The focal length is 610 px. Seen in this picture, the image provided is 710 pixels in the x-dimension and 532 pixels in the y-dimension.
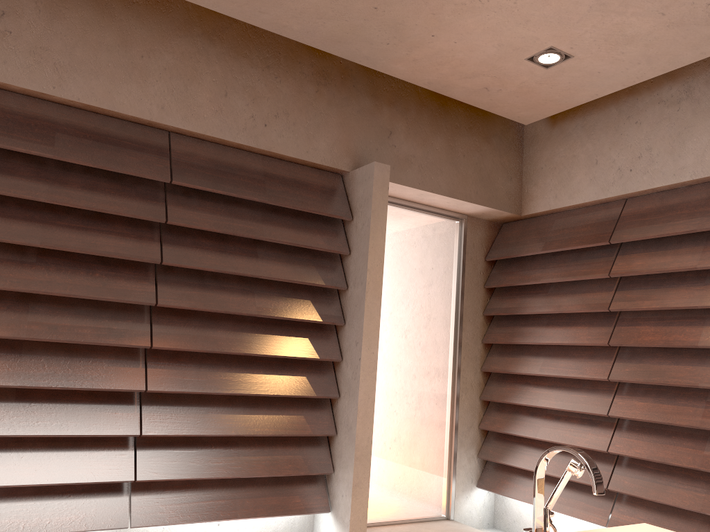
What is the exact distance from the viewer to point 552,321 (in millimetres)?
3786

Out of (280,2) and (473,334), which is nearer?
(280,2)

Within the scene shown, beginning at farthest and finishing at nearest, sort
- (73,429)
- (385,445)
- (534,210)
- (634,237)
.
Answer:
1. (534,210)
2. (385,445)
3. (634,237)
4. (73,429)

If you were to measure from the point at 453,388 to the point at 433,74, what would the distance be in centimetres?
200

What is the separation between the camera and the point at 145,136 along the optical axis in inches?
114

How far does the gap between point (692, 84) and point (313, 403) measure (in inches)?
102

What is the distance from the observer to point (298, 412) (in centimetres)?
311

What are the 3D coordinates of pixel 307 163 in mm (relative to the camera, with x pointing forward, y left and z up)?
(3350, 259, 557)

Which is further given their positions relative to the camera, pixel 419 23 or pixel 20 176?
pixel 419 23

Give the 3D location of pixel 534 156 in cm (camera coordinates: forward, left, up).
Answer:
(411, -120, 73)

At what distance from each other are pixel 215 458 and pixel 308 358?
651 mm

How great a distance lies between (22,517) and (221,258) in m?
1.33

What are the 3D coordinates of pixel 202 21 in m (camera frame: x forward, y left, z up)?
(3.06, 0.76, 1.21)

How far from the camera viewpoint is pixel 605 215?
361 centimetres

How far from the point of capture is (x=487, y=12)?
2679 millimetres

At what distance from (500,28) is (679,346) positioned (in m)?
1.76

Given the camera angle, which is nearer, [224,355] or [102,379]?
[102,379]

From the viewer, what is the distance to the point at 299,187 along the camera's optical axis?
10.7 ft

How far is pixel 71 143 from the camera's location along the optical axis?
265cm

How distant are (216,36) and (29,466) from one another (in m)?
2.14

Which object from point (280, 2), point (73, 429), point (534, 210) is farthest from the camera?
point (534, 210)

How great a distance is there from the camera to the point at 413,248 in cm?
399

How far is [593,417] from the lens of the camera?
11.4 feet
